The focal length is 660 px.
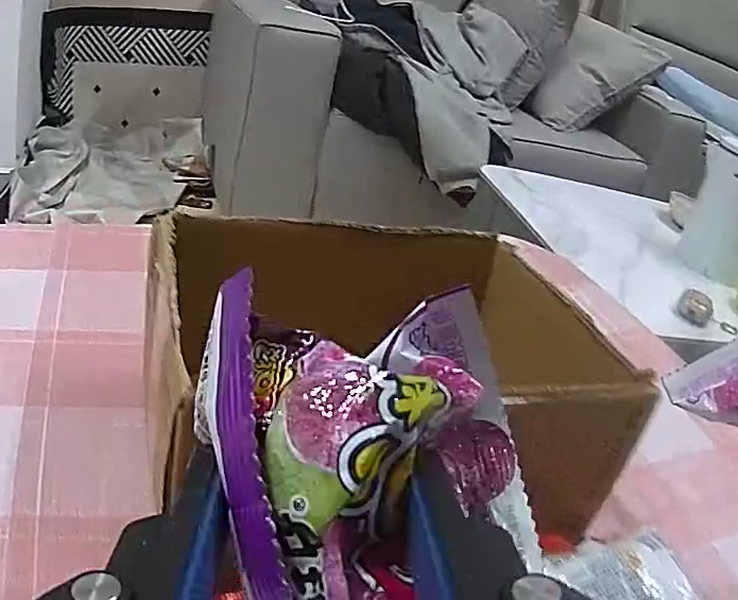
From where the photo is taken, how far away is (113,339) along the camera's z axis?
392 millimetres

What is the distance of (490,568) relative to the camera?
89 millimetres

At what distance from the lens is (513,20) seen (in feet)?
5.660

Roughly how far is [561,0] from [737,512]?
65.52 inches

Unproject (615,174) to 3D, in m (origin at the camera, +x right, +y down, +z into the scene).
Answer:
(0.709, -0.355, 1.763)

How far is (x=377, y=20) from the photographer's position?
1.640 meters

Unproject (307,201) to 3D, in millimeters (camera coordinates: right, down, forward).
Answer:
(-145, -234, 1536)

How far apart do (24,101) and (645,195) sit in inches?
70.72

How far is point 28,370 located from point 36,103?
1.716m

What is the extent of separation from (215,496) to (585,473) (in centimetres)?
21.6

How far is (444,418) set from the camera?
11.9 cm

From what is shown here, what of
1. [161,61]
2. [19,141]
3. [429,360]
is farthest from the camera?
[161,61]

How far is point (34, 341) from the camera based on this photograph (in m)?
0.371

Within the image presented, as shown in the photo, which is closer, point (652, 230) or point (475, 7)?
point (652, 230)

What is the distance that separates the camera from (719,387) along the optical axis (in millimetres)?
189

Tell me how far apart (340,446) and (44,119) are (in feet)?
6.646

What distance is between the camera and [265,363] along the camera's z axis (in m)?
0.122

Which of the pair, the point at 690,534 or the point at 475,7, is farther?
the point at 475,7

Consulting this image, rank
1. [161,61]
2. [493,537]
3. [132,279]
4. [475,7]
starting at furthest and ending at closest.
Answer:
1. [161,61]
2. [475,7]
3. [132,279]
4. [493,537]

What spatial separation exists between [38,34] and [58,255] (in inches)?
59.25

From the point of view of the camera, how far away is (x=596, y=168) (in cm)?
173.0

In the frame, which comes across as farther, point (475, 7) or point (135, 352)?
point (475, 7)

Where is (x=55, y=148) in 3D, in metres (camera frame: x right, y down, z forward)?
(-0.859, -0.423, 1.628)
